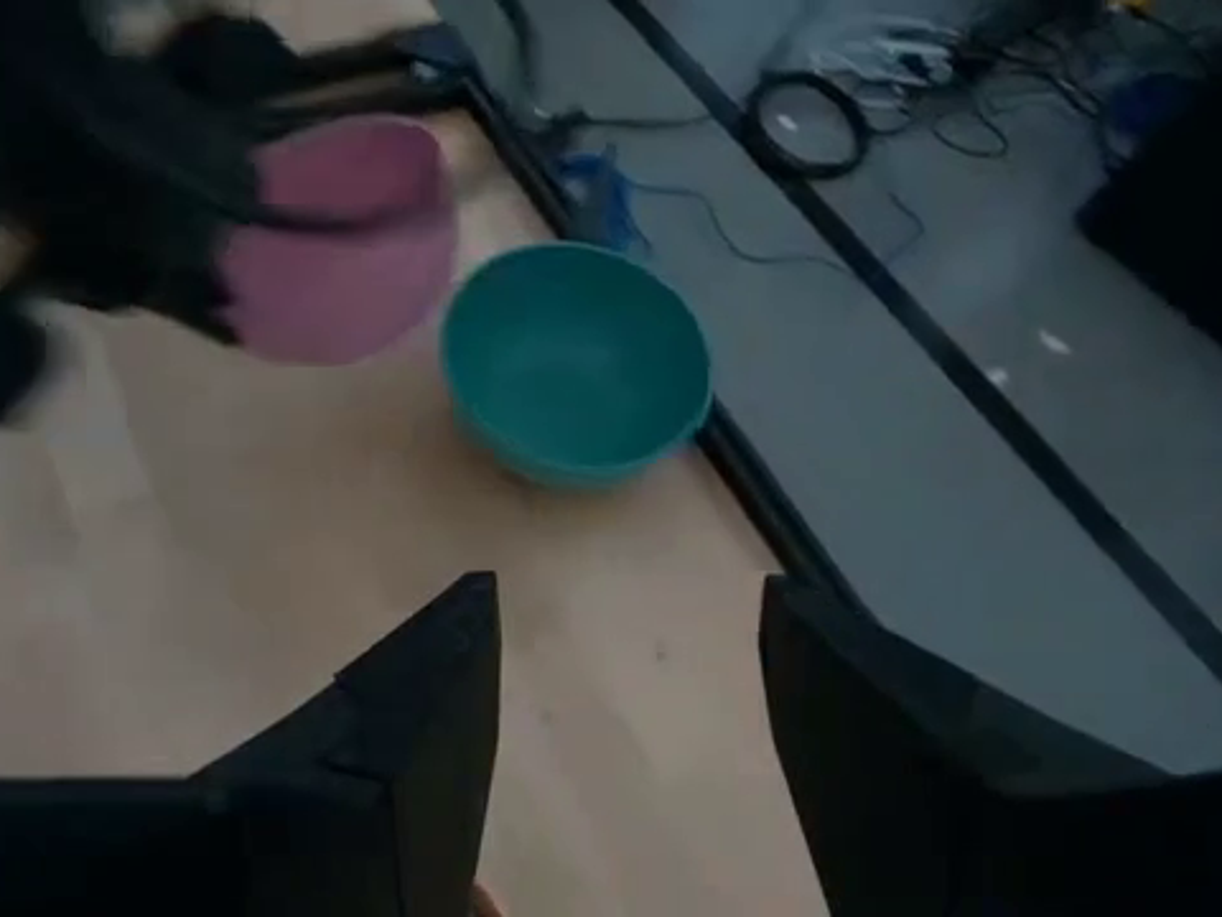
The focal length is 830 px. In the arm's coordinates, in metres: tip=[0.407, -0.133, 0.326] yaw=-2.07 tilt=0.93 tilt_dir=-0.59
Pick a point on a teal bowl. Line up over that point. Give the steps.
Teal bowl: at (576, 355)
Going straight down, the gripper lands at: (478, 872)
Gap right in the image ≈ 0.049 m
Gap up in the image ≈ 0.299 m
Image right, in the arm's axes = (cos(yaw), sin(yaw)) = (cos(-2.07), sin(-2.07)) = (-0.479, -0.878)
Image up, in the arm's axes = (-sin(yaw), cos(yaw)) = (0.878, -0.479)
Move = gap right × image right + gap up × image up = 0.049 × (-0.479, -0.878) + 0.299 × (0.878, -0.479) = (0.239, -0.186) m
Goal = tip + move = (0.407, -0.133) + (0.239, -0.186) = (0.646, -0.319) m
Distance to move = √(0.239² + (-0.186)²) = 0.303 m
Lined up before moving (within 0.02 m)? 0.303 ≥ 0.02, so no
